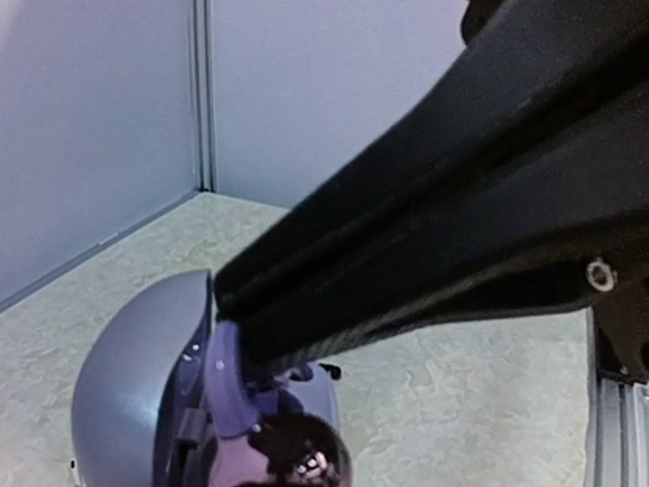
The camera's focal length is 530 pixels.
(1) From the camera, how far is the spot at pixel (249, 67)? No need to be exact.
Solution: 93 cm
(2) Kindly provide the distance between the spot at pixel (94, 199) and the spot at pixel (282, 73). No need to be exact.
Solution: 39 cm
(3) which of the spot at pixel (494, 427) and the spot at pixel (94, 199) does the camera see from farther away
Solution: The spot at pixel (94, 199)
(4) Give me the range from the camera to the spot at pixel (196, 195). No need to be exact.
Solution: 101 cm
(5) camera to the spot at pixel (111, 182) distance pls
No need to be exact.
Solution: 81 cm
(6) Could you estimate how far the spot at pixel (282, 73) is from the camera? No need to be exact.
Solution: 91 cm
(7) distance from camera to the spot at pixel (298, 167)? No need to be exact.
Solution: 97 cm
